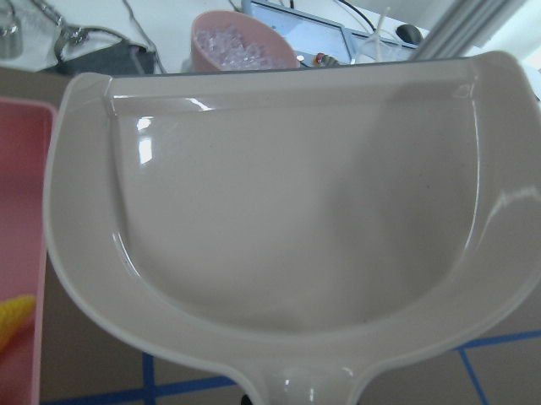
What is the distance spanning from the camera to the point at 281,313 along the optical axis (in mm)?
193

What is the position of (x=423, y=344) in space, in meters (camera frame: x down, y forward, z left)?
(0.053, 0.149, -0.058)

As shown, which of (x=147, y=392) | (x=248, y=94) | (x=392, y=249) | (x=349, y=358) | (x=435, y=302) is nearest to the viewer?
(x=349, y=358)

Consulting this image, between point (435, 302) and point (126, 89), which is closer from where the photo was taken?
point (435, 302)

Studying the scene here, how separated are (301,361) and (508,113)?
0.562 ft

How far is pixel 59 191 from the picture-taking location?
18.1cm

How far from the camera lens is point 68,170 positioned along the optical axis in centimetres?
19.0

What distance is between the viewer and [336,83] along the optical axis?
0.736 feet

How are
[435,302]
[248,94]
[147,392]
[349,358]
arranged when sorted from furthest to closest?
[147,392]
[248,94]
[435,302]
[349,358]

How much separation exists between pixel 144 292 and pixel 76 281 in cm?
3.6

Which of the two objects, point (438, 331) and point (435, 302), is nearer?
point (438, 331)

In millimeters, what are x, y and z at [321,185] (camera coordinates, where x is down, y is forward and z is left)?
(-11, 219, -28)

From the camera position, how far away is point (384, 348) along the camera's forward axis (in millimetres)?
156

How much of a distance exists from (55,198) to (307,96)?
141 millimetres

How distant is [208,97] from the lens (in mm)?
227

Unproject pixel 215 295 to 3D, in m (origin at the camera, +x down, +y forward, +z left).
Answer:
(0.045, 0.196, 0.027)

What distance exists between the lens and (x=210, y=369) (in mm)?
138

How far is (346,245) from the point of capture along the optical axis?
0.680 feet

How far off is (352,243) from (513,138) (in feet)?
0.331

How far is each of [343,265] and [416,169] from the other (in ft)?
0.229

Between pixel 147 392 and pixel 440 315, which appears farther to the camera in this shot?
pixel 147 392

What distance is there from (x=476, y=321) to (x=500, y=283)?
0.091 feet

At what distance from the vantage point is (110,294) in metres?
0.164
